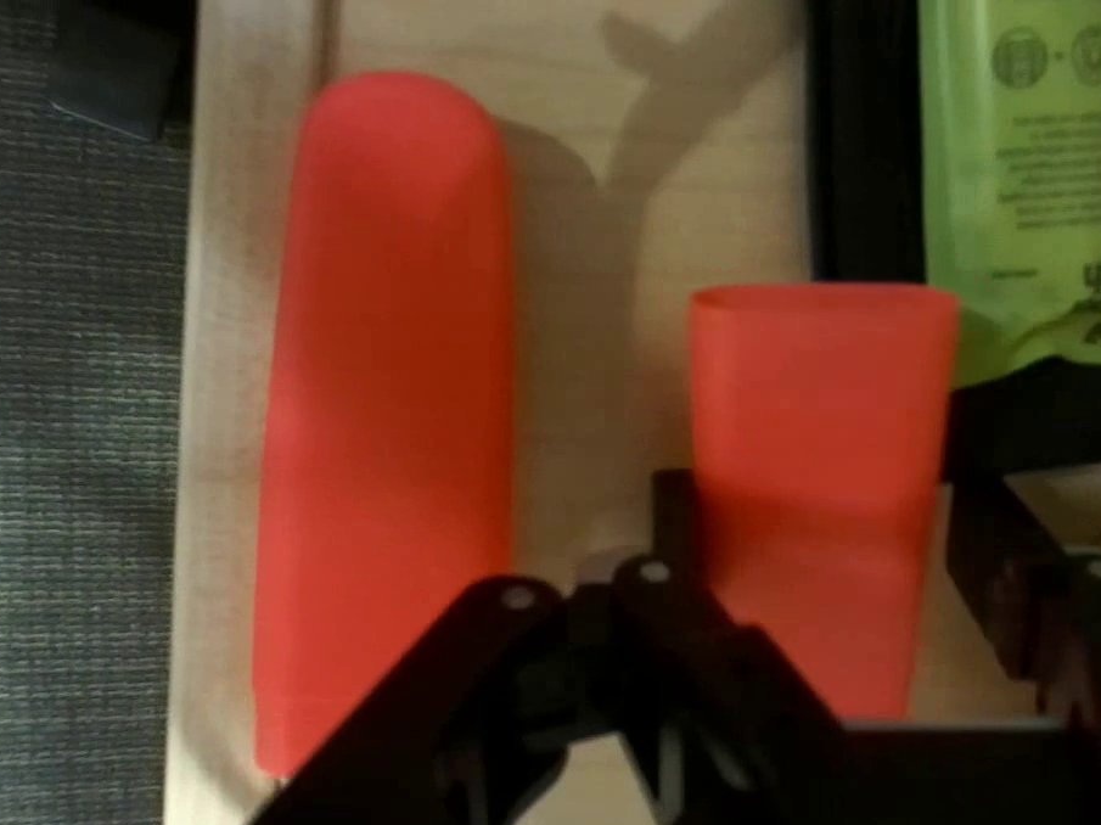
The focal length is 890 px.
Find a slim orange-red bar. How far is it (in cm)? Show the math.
Pixel: (823, 360)
Edge pixels: (701, 499), (933, 502)
Apparent span = sqrt((933 - 701)^2 + (502 - 499)^2) = 232 px
True span: about 3.9 cm
Depth = focal length * true span / apparent span = 890 * 3.9 / 232 = 15.0 cm
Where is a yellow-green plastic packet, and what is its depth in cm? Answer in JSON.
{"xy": [1055, 153], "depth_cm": 15.3}
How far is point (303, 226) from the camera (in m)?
0.14
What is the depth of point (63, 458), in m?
0.76
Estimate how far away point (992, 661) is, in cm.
20.4
